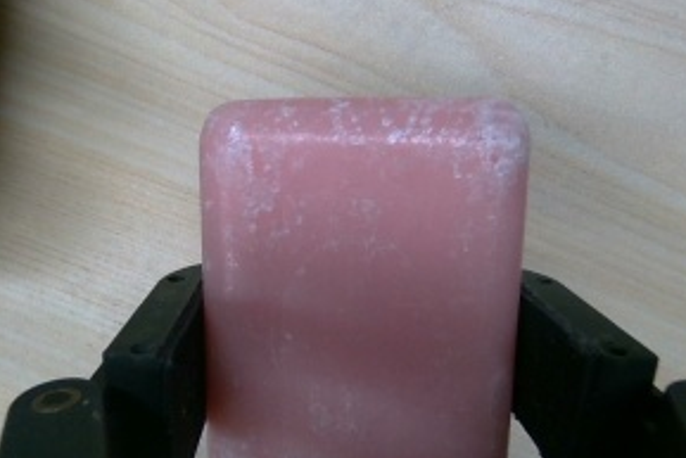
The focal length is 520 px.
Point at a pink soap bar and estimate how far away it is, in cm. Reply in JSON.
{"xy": [364, 188], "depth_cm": 7.6}
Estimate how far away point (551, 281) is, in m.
0.09
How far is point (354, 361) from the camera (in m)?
0.08
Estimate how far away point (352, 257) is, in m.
0.08
